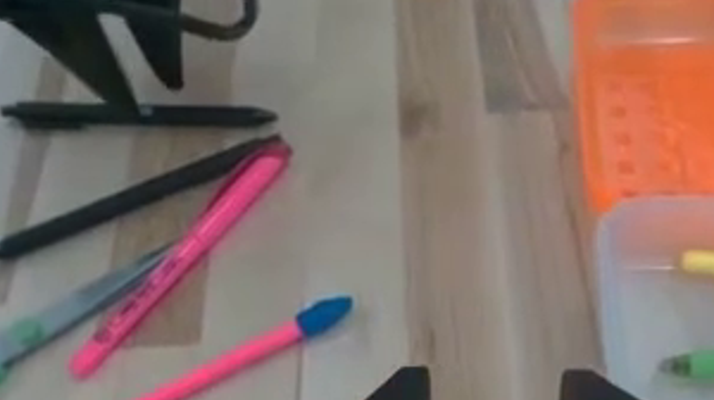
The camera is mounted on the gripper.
ok so the spot at pixel (24,179) and the spot at pixel (158,394), which one is further away from the camera in this shot

spot at pixel (24,179)

How far does the camera sit from the spot at pixel (329,336)? Answer in cm. Number only.

32.2

Depth to the spot at pixel (641,191), please. Answer in cm. Number only.

33.9

the depth at the spot at pixel (220,134)? Answer in cm. Number only.

39.8

For this image, is the spot at pixel (265,79) less than 20 centimetres away from the camera? Reply YES or NO.

NO

Tell me if the spot at pixel (520,163) is beyond 17 centimetres from the camera. Reply YES or NO.

YES

